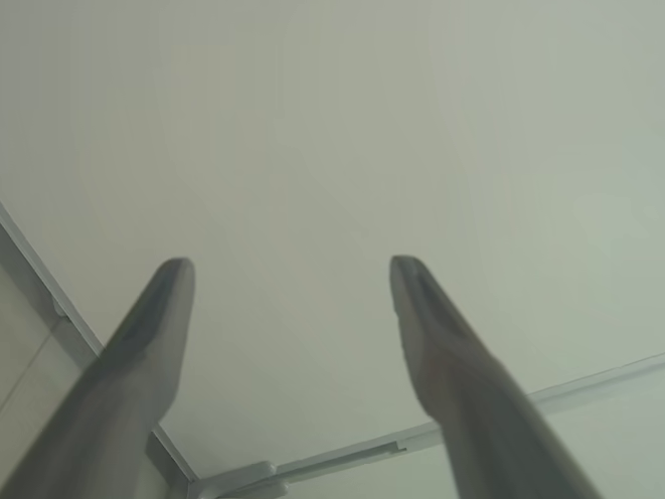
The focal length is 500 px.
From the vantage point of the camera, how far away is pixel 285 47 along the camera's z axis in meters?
0.583

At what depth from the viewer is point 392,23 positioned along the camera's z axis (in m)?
0.578

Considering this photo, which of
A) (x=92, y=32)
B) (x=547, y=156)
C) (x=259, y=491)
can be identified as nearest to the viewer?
(x=92, y=32)

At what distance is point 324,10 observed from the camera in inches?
22.16

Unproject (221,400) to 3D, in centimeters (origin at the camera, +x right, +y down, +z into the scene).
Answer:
(-19.8, 26.8, 89.8)

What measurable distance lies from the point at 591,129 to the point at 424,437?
0.639 metres

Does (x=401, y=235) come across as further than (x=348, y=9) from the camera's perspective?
Yes

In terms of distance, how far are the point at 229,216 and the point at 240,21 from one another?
10.59 inches

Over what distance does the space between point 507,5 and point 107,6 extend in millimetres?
474

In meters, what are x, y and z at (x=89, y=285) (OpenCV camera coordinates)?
(-0.374, 0.056, 0.743)

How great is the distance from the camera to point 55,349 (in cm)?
80.6

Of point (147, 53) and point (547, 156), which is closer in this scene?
point (147, 53)

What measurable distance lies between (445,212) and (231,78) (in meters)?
0.356

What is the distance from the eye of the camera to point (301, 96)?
0.618 m

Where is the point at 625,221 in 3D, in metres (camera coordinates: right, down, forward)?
(0.437, -0.042, 0.766)

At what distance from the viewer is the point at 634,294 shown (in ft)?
2.783

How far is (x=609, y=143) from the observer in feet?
2.267

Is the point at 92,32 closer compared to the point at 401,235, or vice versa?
the point at 92,32

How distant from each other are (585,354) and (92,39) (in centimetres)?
92.4

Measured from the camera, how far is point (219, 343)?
829mm

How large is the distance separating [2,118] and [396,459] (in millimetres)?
911

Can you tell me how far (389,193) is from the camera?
70.7 centimetres

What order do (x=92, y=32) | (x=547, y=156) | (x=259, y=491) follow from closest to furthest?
(x=92, y=32), (x=547, y=156), (x=259, y=491)
